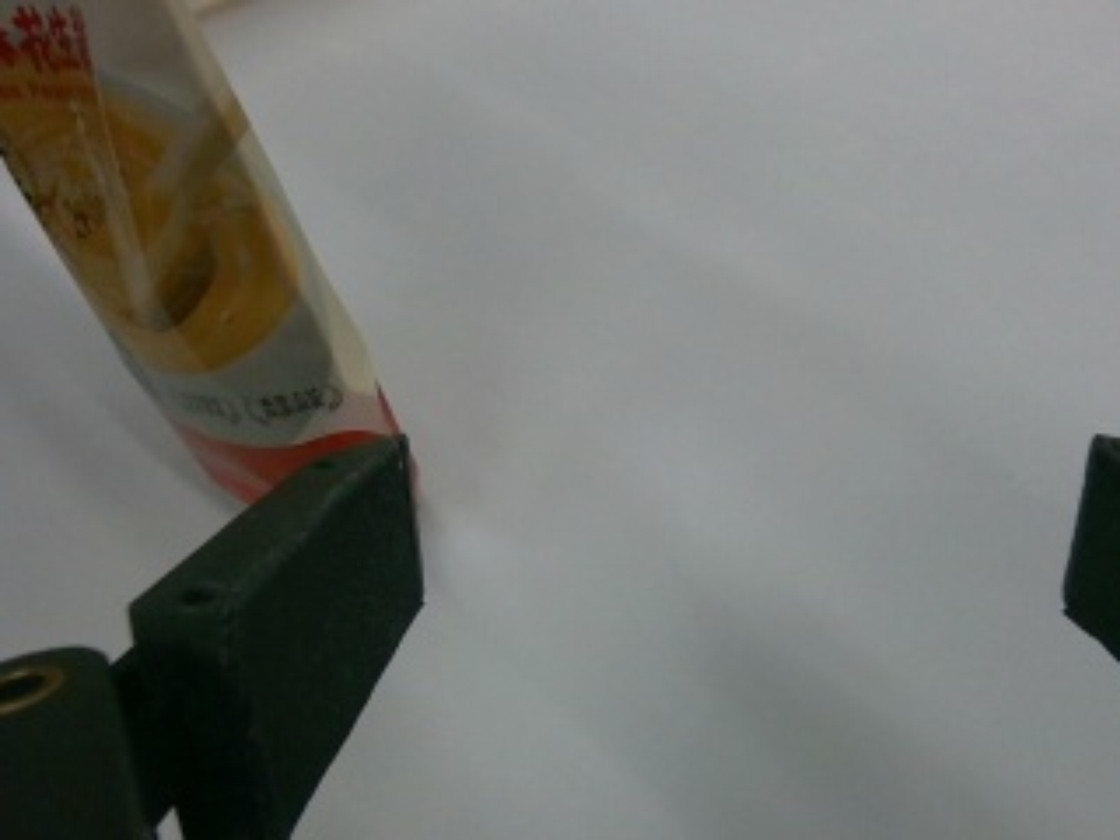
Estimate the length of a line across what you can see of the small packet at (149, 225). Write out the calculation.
Physical span ~ 3.7 cm
Edge pixels: (70, 268), (268, 162)
Apparent span = sqrt((268 - 70)**2 + (268 - 162)**2) = 225 px
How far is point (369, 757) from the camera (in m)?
0.139
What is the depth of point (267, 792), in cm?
6.3
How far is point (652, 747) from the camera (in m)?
0.142
